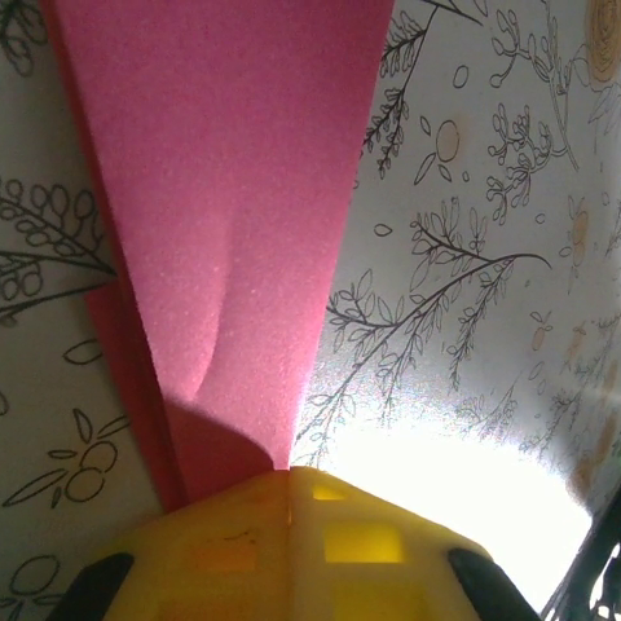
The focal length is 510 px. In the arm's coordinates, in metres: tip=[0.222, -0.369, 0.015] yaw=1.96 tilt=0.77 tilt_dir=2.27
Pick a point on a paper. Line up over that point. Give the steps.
Paper: pixel (225, 109)
Spot straight below the gripper: (281, 490)
Gap right in the picture ≈ -0.013 m
Gap up in the picture ≈ 0.066 m
Picture right, in the arm's axes = (cos(yaw), sin(yaw)) = (cos(1.96), sin(1.96)) = (-0.379, 0.925)
Picture up, in the arm's axes = (-sin(yaw), cos(yaw)) = (-0.925, -0.379)
Move = gap right × picture right + gap up × picture up = -0.013 × (-0.379, 0.925) + 0.066 × (-0.925, -0.379) = (-0.056, -0.037) m
Target = tip + move = (0.222, -0.369) + (-0.056, -0.037) = (0.166, -0.406) m
Length of the move = √((-0.056)² + (-0.037)²) = 0.067 m
Lined up to begin with (within 0.02 m)? 0.067 ≥ 0.02, so no
